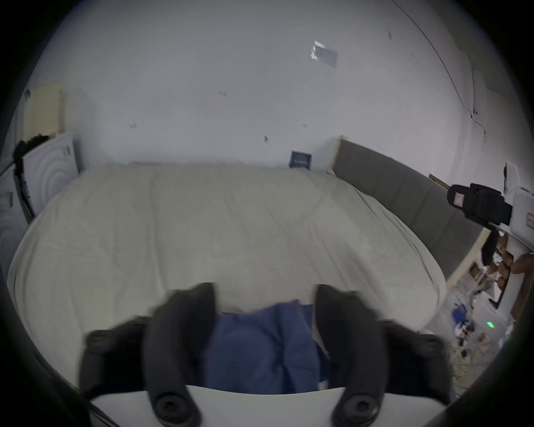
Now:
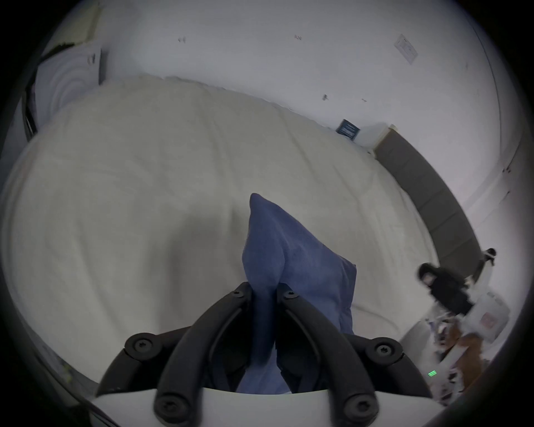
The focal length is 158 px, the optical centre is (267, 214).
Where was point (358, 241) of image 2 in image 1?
[284, 276]
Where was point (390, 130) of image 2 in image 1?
[341, 141]
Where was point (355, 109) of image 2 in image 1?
[299, 138]
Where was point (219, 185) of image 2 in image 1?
[148, 257]
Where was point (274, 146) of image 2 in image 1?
[200, 210]
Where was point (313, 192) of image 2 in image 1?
[230, 243]
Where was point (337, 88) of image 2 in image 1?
[274, 125]
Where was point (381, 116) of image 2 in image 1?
[327, 132]
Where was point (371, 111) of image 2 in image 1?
[315, 132]
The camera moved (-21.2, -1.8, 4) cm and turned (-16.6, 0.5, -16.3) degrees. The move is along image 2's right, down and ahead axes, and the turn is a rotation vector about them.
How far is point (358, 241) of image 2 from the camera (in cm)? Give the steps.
In image 1: (284, 276)
Lens distortion: too large to triangulate
Estimated depth ≈ 34.0 cm
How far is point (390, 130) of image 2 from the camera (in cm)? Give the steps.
In image 1: (341, 141)
Lens distortion: too large to triangulate
Estimated depth ≈ 88.8 cm
